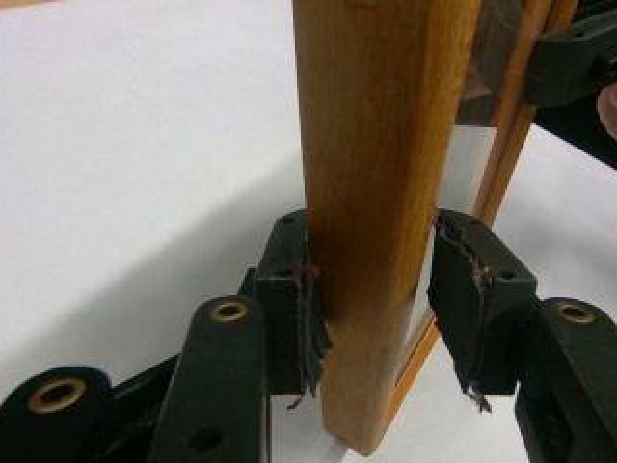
What is the distance between the camera and point (357, 99) (m)?
0.062 metres
Length of the straight line joining point (375, 309) and point (357, 99) (m)?
0.043 metres
What's the length of the vector from point (342, 396) to point (587, 371) (m)?
0.077 metres
Determine whether point (587, 371) is positioned at a distance of less than 0.041 metres from the camera. (Y/N)
N
